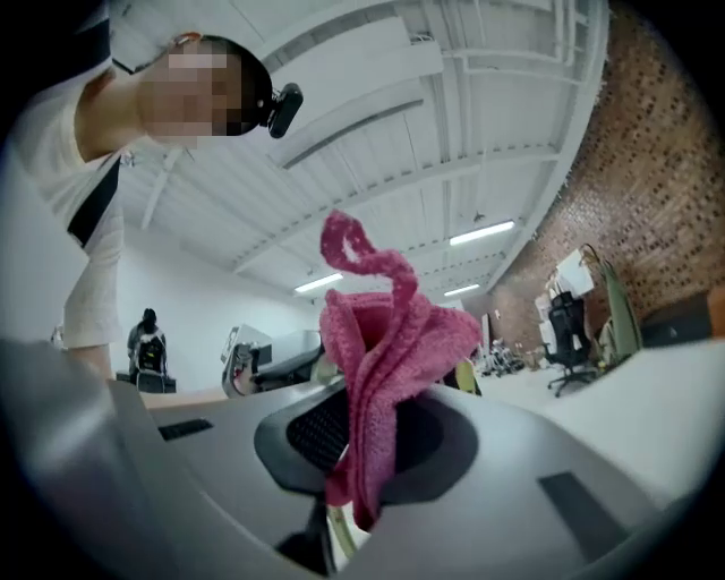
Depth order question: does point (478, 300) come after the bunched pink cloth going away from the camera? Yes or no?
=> Yes
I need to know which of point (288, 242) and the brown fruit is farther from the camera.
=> Not in the image
